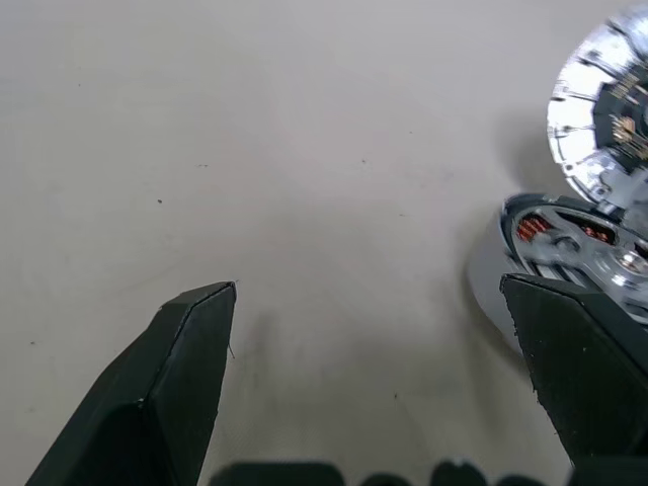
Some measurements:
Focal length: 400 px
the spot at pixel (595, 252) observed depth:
135 mm
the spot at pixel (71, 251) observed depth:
145 mm
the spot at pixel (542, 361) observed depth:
86 mm
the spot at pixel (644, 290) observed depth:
128 mm
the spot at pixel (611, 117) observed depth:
172 mm
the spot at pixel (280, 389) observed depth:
128 mm
